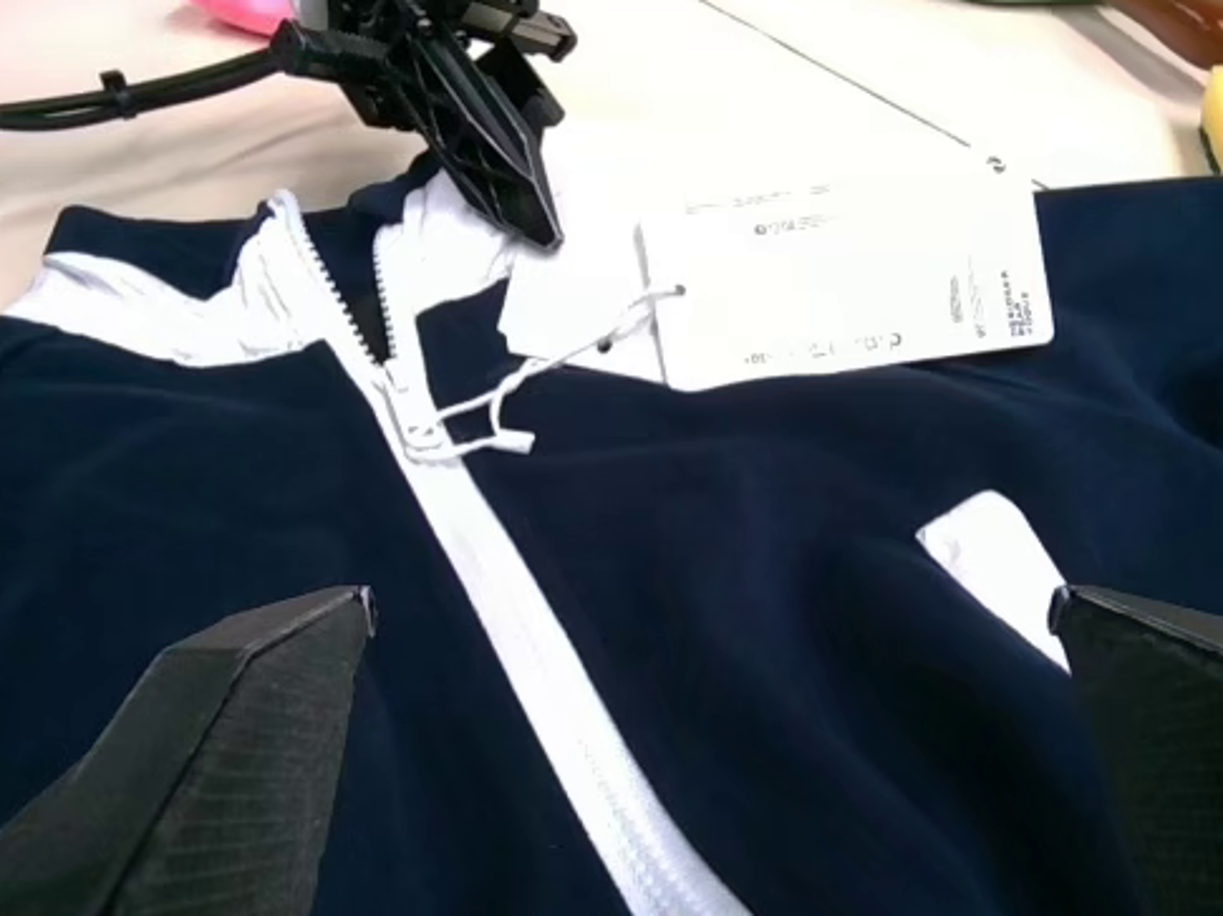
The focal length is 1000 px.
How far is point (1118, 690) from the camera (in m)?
0.090
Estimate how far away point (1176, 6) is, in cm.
43.2
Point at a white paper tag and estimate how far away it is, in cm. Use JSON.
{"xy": [853, 273], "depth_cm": 27.7}
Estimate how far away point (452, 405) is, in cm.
25.4
